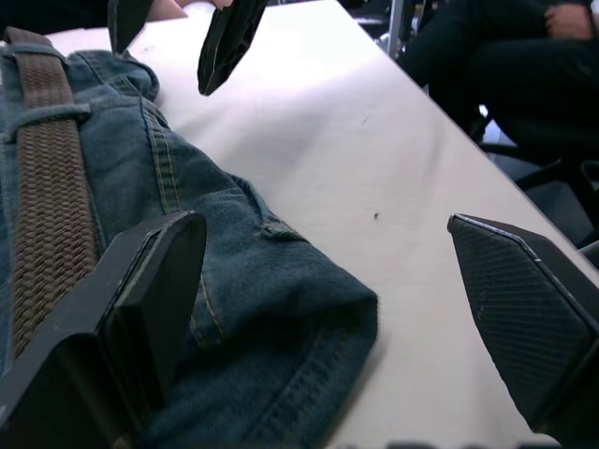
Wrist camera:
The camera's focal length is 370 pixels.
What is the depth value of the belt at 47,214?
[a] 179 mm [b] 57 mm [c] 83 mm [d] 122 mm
[a] 179 mm
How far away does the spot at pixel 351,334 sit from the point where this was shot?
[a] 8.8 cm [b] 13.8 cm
[b] 13.8 cm
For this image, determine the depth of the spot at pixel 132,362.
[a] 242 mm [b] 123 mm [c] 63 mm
[c] 63 mm
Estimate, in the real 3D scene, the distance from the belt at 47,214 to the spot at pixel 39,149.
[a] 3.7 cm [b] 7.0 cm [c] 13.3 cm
[b] 7.0 cm
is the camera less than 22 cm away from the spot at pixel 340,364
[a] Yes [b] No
[a] Yes
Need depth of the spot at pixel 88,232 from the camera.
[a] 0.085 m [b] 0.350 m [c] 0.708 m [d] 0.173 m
[d] 0.173 m
